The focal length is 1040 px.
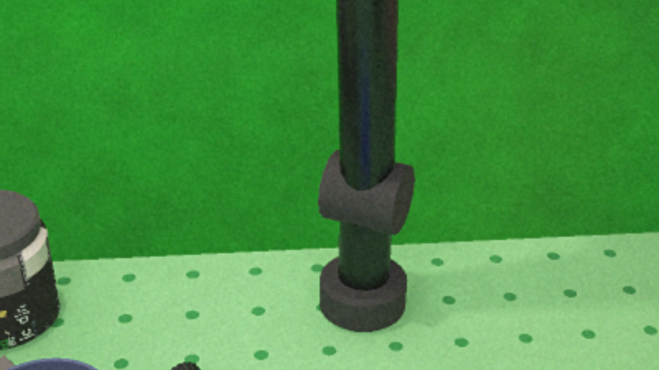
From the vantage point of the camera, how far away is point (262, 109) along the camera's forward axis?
124.3 centimetres

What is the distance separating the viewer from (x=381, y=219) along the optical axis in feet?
2.570

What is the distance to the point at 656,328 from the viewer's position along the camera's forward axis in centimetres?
85.4

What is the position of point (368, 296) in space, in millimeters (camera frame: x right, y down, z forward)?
(31, 90, 830)

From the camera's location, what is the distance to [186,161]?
1273 mm

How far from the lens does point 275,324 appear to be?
2.801ft

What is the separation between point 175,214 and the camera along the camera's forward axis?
4.310ft

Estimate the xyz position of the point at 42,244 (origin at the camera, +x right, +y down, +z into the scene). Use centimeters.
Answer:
(-21.9, 4.6, 80.8)

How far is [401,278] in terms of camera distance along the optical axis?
33.49 inches

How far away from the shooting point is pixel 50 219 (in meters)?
1.300

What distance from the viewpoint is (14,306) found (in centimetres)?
80.2

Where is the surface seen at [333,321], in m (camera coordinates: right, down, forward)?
(0.003, 0.112, 0.847)
